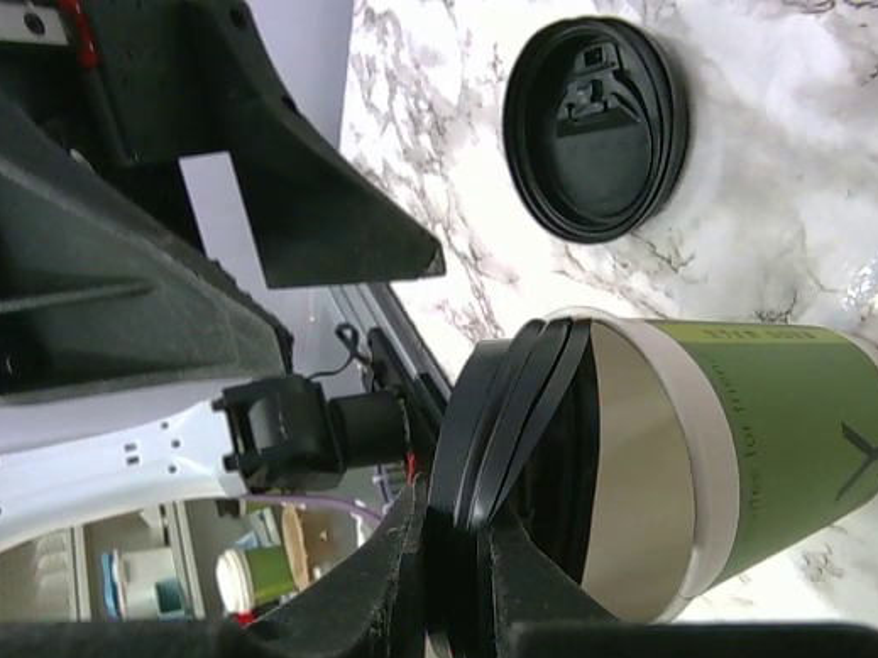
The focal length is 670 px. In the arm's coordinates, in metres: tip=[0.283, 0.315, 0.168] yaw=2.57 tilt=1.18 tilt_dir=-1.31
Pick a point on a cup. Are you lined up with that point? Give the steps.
Cup: at (746, 435)
Spot straight below the gripper: (869, 419)
Offset right in the picture ≈ 0.026 m, ignoring height (the point only appears left of the landing spot because of the viewpoint)
Offset up in the picture ≈ 0.012 m, ignoring height (the point only appears below the landing spot because of the viewpoint)
Picture right, in the arm's axes = (cos(yaw), sin(yaw)) = (cos(2.57), sin(2.57)) = (-0.841, 0.541)
Picture up, in the arm's axes = (-sin(yaw), cos(yaw)) = (-0.541, -0.841)
Move = offset right * picture right + offset up * picture up = 0.026 * (-0.841, 0.541) + 0.012 * (-0.541, -0.841) = (-0.028, 0.004) m
Target = tip + move = (0.283, 0.315) + (-0.028, 0.004) = (0.255, 0.319) m
Length of the move = sqrt((-0.028)^2 + 0.004^2) = 0.028 m
Lined up (within 0.02 m)? 0.028 >= 0.02, so no
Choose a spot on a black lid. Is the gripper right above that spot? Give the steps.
Black lid: at (596, 109)
Spot straight below the gripper: (869, 419)
Offset right in the picture ≈ -0.115 m
Offset up in the picture ≈ 0.118 m
Picture right, in the arm's axes = (cos(yaw), sin(yaw)) = (cos(2.57), sin(2.57)) = (-0.841, 0.541)
Picture up, in the arm's axes = (-sin(yaw), cos(yaw)) = (-0.541, -0.841)
Move = offset right * picture right + offset up * picture up = -0.115 * (-0.841, 0.541) + 0.118 * (-0.541, -0.841) = (0.033, -0.161) m
Target = tip + move = (0.283, 0.315) + (0.033, -0.161) = (0.316, 0.154) m
Length of the move = sqrt(0.033^2 + (-0.161)^2) = 0.164 m
Lined up (within 0.02 m)? 0.164 >= 0.02, so no
